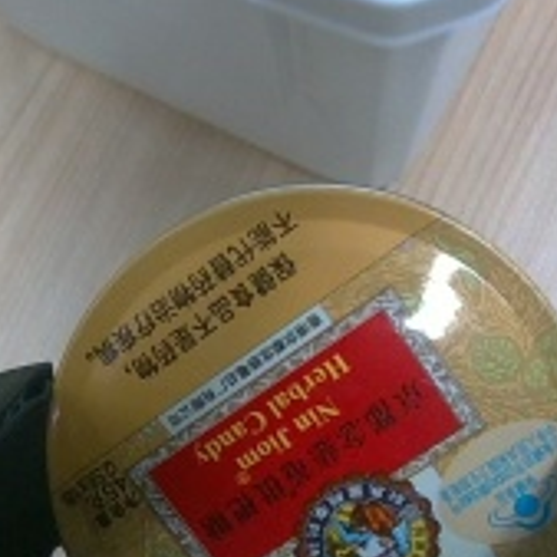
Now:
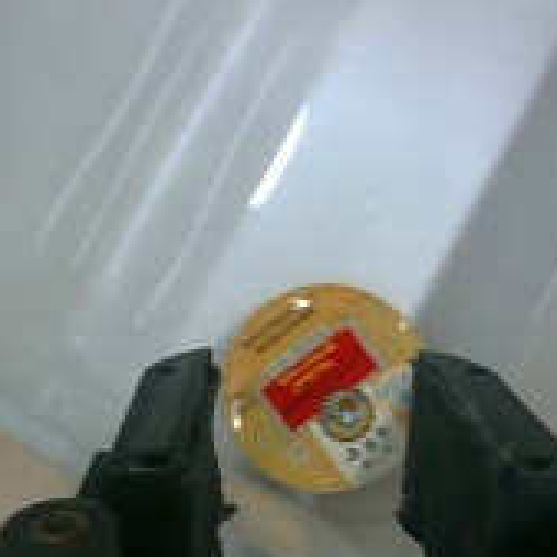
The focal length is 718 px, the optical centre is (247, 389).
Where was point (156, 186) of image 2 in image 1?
out of view
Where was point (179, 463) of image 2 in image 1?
on the gripper
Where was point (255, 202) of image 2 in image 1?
out of view
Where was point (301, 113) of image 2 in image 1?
out of view
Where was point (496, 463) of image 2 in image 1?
on the gripper
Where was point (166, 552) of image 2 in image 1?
on the gripper
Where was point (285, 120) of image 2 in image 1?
out of view
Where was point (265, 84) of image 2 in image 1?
out of view
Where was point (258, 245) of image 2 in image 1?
out of view
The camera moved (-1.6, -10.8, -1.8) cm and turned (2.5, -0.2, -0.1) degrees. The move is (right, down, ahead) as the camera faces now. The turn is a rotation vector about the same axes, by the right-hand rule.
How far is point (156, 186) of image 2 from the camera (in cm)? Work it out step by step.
In image 1: out of view, so can't triangulate
Depth by eye ≈ 28.0 cm
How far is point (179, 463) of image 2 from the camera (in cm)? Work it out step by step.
In image 1: it moves with the camera, so can't triangulate
Depth by eye ≈ 8.1 cm
